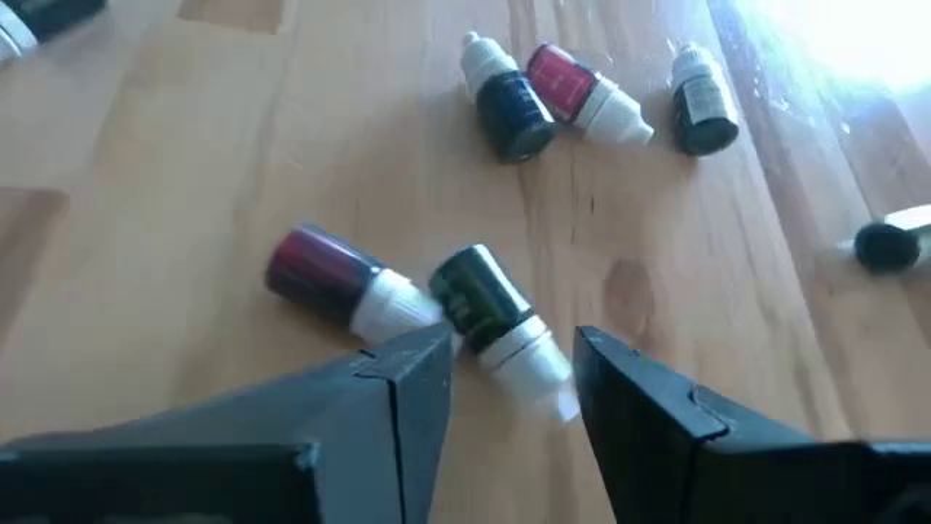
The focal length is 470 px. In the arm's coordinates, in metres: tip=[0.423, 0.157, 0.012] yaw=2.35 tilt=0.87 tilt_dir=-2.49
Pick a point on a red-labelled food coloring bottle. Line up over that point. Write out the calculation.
Red-labelled food coloring bottle: pixel (589, 104)
Going straight down, the gripper lands at: (518, 343)
Error right in the image ≈ 0.029 m
Error up in the image ≈ 0.085 m
Image right, in the arm's axes = (cos(yaw), sin(yaw)) = (cos(2.35), sin(2.35)) = (-0.703, 0.711)
Image up, in the arm's axes = (-sin(yaw), cos(yaw)) = (-0.711, -0.703)
Move = error right × image right + error up × image up = 0.029 × (-0.703, 0.711) + 0.085 × (-0.711, -0.703) = (-0.081, -0.039) m
Goal = tip + move = (0.423, 0.157) + (-0.081, -0.039) = (0.342, 0.118) m
Distance to move = √((-0.081)² + (-0.039)²) = 0.090 m
Already lined up (within 0.02 m)? 0.090 ≥ 0.02, so no
